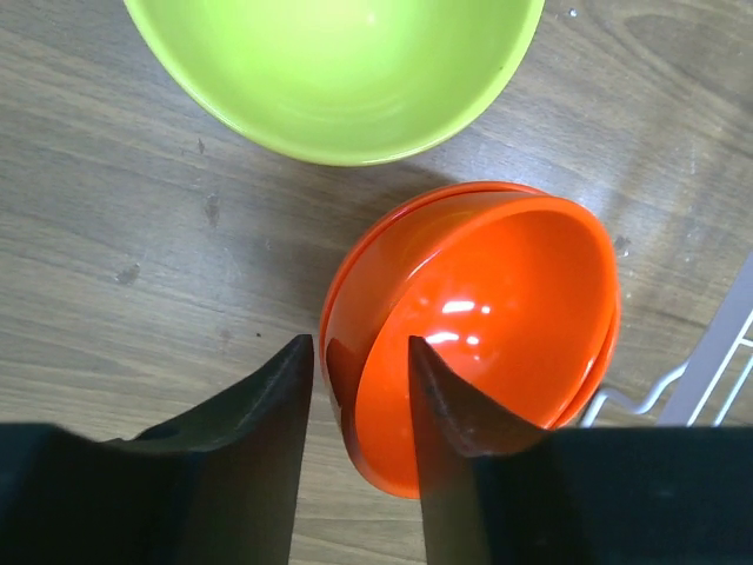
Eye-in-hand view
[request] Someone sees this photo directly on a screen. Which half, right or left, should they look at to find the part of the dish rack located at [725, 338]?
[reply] Right
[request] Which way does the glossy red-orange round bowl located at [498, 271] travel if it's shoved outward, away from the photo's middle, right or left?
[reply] Right
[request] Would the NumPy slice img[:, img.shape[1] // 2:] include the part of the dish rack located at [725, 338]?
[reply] Yes
